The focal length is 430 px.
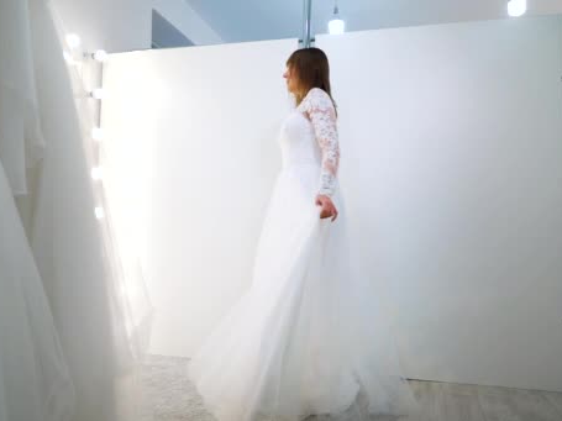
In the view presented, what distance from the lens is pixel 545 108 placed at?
2.02 metres

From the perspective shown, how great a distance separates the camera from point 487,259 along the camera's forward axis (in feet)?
6.76

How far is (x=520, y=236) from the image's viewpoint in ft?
6.64

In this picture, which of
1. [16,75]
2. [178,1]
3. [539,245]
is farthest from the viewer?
[178,1]

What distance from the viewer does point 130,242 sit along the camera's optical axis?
243 centimetres

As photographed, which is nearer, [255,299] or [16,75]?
[16,75]

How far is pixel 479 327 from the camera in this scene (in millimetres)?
2050

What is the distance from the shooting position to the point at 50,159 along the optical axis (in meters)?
0.85

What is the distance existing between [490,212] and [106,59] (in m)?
2.33

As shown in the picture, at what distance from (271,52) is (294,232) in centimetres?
119

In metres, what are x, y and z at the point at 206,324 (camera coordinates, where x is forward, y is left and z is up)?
(2.36, 0.41, -0.63)

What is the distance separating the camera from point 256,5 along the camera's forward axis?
12.7ft

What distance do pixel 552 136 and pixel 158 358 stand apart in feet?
7.46

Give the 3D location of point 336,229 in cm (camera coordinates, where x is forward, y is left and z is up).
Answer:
(171, -22, -7)

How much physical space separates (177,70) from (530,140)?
1.91 m

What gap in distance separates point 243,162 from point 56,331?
168 cm

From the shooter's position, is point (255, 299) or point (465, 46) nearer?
point (255, 299)

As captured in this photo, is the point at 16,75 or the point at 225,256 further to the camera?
the point at 225,256

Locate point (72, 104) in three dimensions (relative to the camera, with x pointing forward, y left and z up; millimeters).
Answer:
(903, 440, 224)

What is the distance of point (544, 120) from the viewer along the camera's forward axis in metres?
2.02

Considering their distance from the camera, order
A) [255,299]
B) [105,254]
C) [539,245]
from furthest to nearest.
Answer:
[539,245] → [255,299] → [105,254]

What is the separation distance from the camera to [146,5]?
10.1 ft

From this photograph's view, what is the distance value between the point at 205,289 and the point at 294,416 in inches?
42.6
